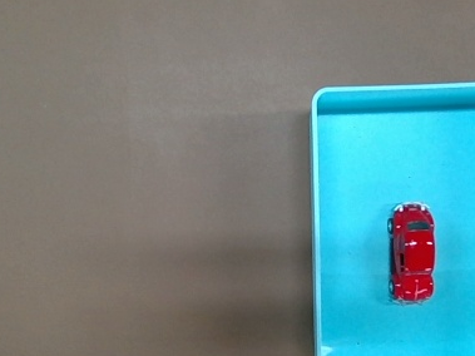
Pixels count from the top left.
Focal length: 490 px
Prompt: Suppose a half-photo thumbnail must include the toy. Which half, left or right, should it show?
Response: right

Prompt: If you stood in front of the camera looking at it, would the toy be on your right?
Response: no

